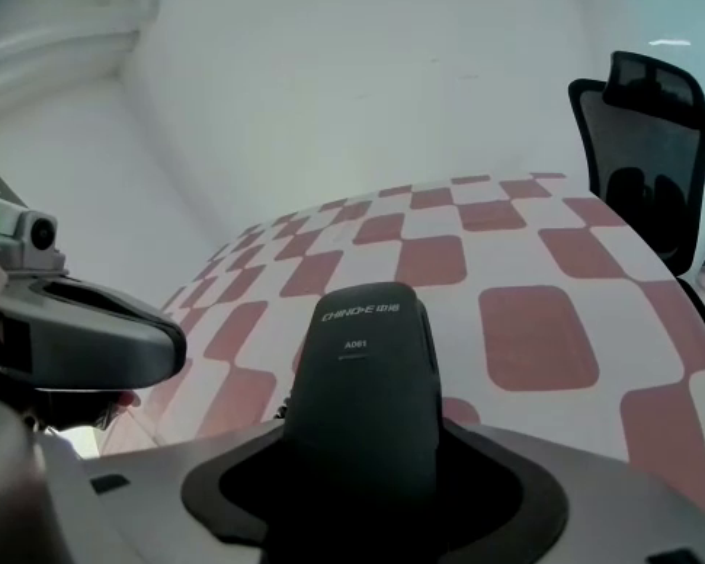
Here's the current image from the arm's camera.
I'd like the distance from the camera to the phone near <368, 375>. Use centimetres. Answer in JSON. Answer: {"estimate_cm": 8.6}
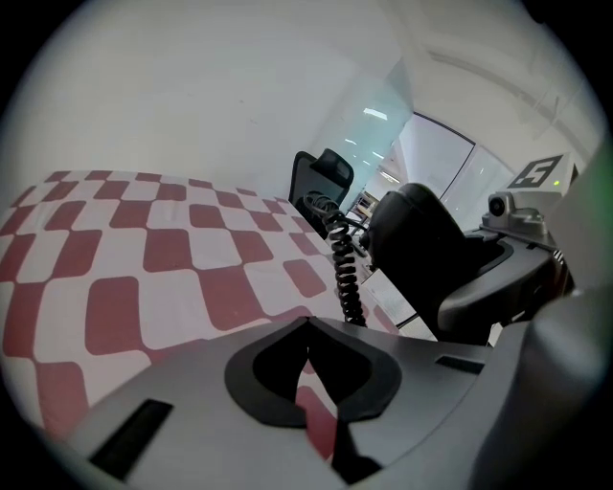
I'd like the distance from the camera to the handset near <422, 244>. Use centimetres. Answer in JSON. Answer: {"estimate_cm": 6.6}
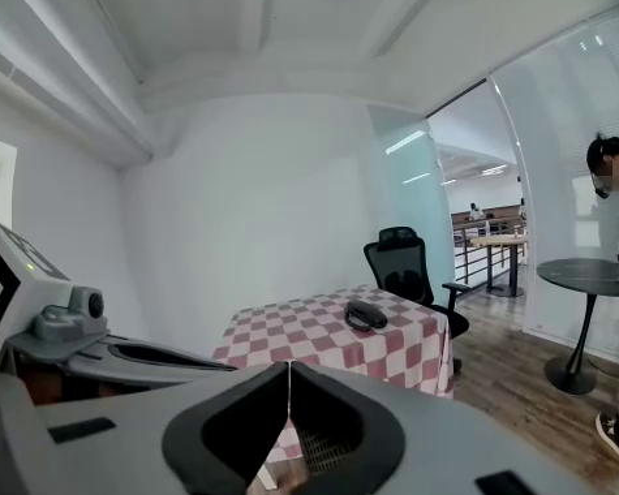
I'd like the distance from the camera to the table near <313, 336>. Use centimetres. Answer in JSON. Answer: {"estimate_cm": 62.6}
